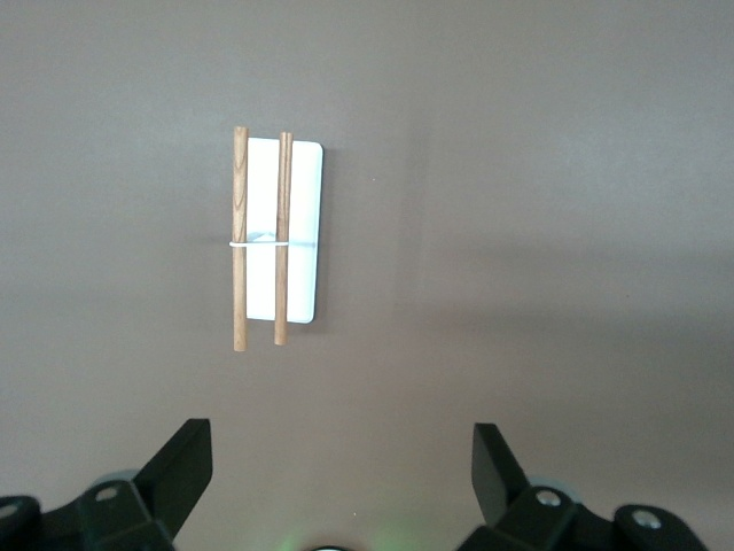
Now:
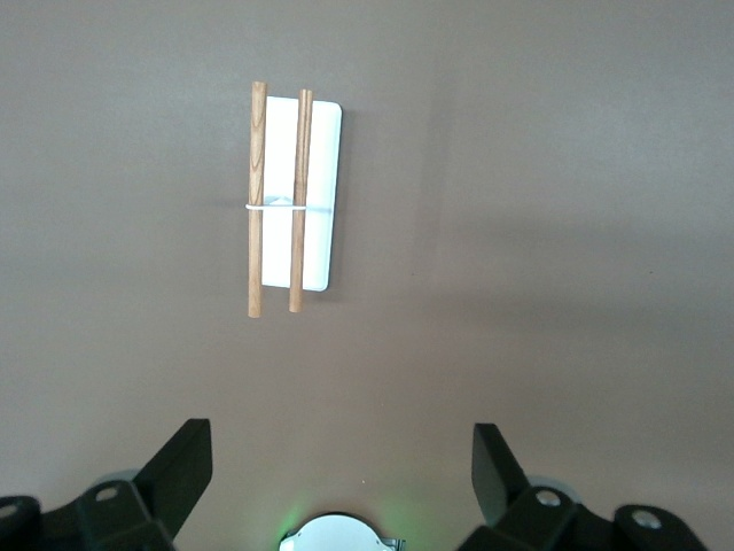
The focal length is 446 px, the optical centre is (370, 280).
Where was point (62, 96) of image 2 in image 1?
[54, 142]
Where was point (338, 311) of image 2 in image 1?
[325, 342]
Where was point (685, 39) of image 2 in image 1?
[642, 77]
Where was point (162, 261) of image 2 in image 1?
[150, 297]
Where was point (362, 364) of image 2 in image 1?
[350, 394]
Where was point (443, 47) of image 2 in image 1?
[417, 88]
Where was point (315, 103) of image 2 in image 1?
[296, 144]
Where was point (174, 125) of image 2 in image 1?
[162, 166]
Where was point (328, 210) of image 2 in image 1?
[312, 244]
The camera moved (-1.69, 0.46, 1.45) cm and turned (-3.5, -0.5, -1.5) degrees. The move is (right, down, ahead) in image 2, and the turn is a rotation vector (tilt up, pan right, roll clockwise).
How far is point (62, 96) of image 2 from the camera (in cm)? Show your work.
Match in image 1: (54, 142)
Lens distortion: small
With the camera's turn undone = (54, 142) rotated by (3.5, 0.5, 1.5) degrees = (57, 104)
Disparity in y = 104 - 96 = 8 px, too small to triangulate
Estimated depth ~ 55.7 cm
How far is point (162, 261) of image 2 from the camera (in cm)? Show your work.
Match in image 1: (150, 297)
Lens distortion: small
With the camera's turn undone = (150, 297) rotated by (3.5, 0.5, 1.5) degrees = (155, 264)
Disparity in x = 155 - 162 = -7 px, too small to triangulate
Estimated depth ~ 60.6 cm
